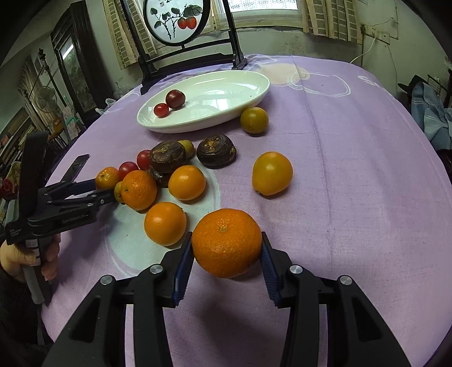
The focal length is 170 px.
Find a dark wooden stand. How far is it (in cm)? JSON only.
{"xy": [194, 62], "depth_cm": 44.7}
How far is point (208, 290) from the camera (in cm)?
12.2
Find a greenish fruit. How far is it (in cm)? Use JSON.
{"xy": [254, 120], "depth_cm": 20.4}
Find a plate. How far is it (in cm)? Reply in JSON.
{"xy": [226, 93], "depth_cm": 31.1}
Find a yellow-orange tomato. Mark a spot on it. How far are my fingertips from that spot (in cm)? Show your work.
Where the fingertips would meet: at (228, 240), depth ≈ 12.9 cm
Yellow-orange tomato: at (271, 174), depth ≈ 14.5 cm
Forward = object depth − fingertip depth = 14.5 − 12.9 = 1.6 cm
Right of the fingertips ≈ 3.7 cm
Down from the fingertips ≈ -5.2 cm
Total distance = √(forward² + right² + down²) = √(1.6² + 3.7² + (-5.2)²) = 6.6 cm
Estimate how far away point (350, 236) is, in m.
0.120
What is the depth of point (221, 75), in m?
0.348
